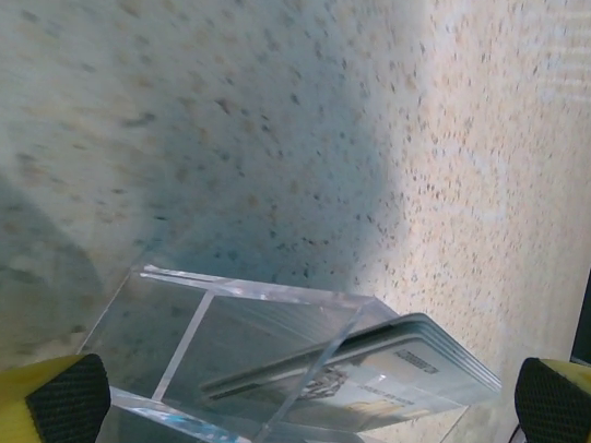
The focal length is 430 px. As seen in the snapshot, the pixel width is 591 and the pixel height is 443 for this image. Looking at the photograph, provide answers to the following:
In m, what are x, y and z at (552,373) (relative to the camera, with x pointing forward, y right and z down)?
(0.078, 0.049, 0.029)

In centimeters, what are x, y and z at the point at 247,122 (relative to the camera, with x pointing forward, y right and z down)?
(12.2, -1.4, -2.8)

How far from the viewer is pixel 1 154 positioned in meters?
0.085

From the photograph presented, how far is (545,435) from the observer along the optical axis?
0.265 feet

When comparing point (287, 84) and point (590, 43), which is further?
point (590, 43)

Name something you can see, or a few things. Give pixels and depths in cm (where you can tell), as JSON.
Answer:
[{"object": "cards", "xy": [392, 366], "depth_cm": 9.2}, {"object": "clear box", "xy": [228, 376]}]

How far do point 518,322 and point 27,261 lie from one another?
0.426 metres

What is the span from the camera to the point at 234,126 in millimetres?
120

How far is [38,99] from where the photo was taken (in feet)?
0.283

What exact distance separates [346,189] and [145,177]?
80 mm

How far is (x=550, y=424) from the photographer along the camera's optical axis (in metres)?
0.079

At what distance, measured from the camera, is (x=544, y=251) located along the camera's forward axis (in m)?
0.391

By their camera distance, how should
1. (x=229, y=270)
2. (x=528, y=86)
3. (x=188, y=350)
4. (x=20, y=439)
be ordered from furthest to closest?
(x=528, y=86) → (x=229, y=270) → (x=188, y=350) → (x=20, y=439)

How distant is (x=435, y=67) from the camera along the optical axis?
177 mm

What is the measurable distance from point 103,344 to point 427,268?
6.79 inches

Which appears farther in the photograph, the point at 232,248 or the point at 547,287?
the point at 547,287

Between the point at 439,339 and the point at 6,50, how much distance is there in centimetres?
10.0

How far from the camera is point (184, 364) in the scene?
115mm
